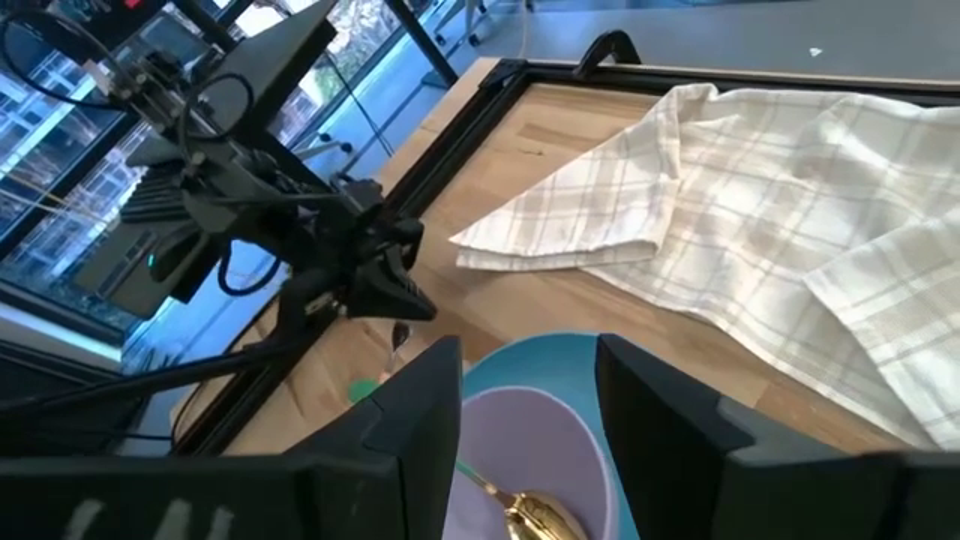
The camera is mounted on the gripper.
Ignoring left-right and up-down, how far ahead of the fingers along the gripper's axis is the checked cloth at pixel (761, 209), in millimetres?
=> 295 millimetres.
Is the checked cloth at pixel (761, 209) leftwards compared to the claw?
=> No.
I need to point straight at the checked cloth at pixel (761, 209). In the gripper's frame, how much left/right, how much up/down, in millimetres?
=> 212 millimetres right, 37 millimetres down.
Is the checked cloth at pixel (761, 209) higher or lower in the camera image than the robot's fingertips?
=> Higher.
